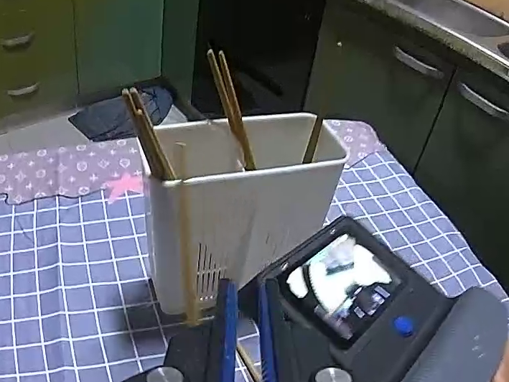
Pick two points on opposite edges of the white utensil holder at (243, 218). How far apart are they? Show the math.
True span: about 13.8 cm
Edges: (146, 221), (329, 205)
Span in the image = sqrt((329 - 146)^2 + (221 - 205)^2) = 184 px
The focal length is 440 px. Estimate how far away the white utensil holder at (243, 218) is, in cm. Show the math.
Depth = focal length * true span / span in the image = 440 * 13.8 / 184 = 33.0 cm
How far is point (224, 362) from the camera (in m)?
0.088
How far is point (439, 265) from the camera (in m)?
0.457
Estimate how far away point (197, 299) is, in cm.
36.1
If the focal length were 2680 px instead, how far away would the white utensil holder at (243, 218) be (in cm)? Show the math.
Depth = focal length * true span / span in the image = 2680 * 13.8 / 184 = 201.0 cm
